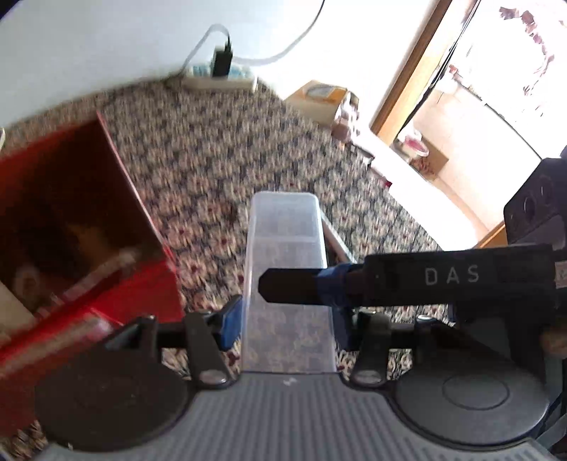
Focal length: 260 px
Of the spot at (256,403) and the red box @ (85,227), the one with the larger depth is the red box @ (85,227).
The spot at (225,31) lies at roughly 51 cm from the camera.
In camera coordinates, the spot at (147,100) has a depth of 43 cm.
